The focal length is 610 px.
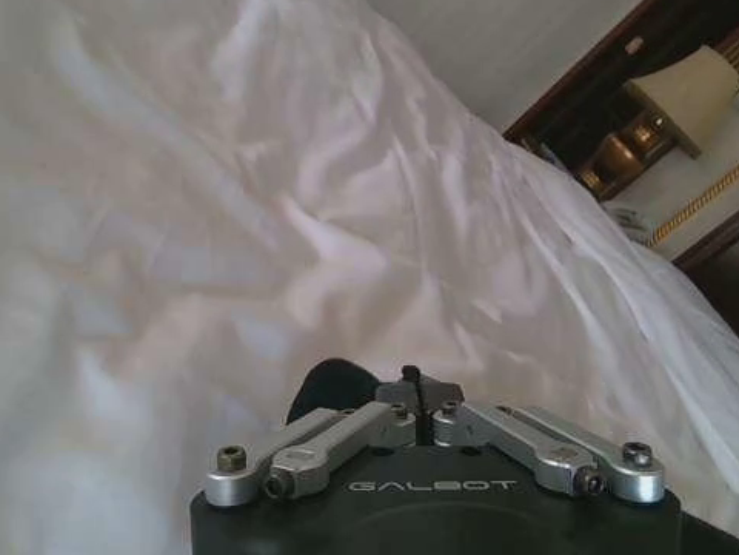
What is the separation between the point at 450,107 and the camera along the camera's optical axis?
1335mm

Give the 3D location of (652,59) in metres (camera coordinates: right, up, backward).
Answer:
(1.636, 1.262, -3.423)

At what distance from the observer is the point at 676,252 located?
7.751 ft

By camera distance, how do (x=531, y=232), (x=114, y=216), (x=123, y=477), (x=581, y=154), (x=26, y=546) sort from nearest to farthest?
(x=26, y=546) → (x=123, y=477) → (x=114, y=216) → (x=531, y=232) → (x=581, y=154)

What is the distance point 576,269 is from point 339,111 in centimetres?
55.1

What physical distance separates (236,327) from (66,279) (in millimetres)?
80

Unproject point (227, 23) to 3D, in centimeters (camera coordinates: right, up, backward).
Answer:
(-13.3, 23.7, -56.1)

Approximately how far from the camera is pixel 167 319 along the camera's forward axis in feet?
0.817

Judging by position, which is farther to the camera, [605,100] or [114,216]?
[605,100]

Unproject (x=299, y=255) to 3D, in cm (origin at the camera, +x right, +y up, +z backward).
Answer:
(-4.4, 1.4, -38.3)

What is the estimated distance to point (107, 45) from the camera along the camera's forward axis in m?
0.361

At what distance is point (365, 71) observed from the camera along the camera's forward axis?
2.639 ft

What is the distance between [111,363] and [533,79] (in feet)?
12.400

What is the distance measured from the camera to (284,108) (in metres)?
0.534

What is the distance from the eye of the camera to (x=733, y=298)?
207.1 centimetres

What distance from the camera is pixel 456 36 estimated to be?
3.432m

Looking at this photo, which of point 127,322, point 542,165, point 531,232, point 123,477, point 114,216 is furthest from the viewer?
point 542,165

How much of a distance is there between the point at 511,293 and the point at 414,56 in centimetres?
92.2

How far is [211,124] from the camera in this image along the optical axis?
423mm

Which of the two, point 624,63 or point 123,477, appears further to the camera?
point 624,63

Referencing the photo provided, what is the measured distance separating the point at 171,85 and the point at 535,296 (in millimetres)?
441

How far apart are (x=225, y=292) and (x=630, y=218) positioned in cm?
233.4

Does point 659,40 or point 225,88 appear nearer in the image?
point 225,88
